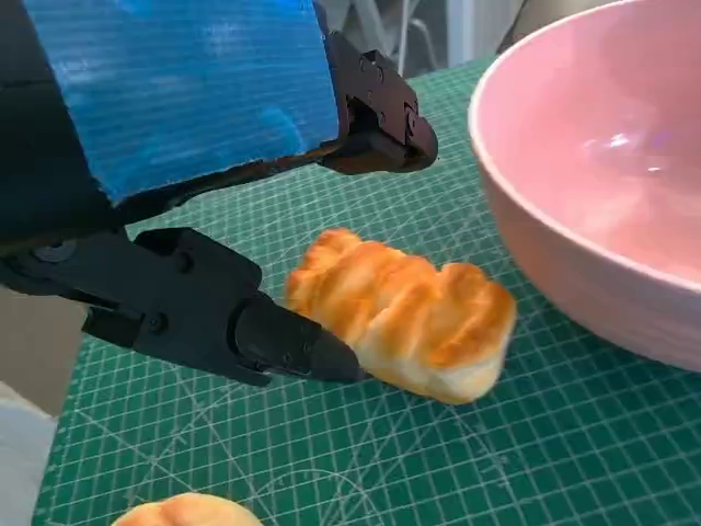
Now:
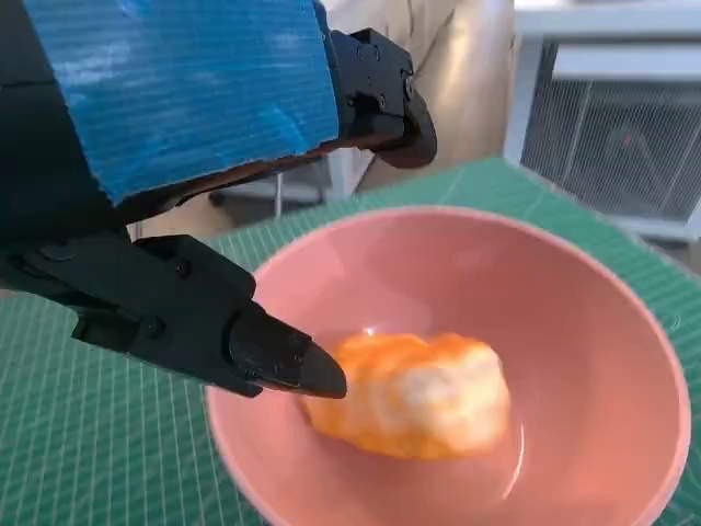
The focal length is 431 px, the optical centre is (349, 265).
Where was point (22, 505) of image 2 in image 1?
hidden
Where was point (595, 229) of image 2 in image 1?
out of view
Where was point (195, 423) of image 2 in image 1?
hidden
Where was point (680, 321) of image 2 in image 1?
out of view
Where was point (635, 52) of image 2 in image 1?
out of view
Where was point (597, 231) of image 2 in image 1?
out of view
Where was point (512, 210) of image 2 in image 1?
out of view
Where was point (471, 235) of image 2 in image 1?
out of view
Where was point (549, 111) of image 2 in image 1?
out of view
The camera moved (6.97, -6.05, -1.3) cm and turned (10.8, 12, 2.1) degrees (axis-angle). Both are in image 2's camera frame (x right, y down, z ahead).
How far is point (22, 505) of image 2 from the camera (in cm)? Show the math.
Match in image 1: hidden, so can't triangulate
Depth by eye ~ 24.3 cm
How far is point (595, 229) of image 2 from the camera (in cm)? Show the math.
Match in image 1: out of view, so can't triangulate
Depth by eye ~ 40.3 cm
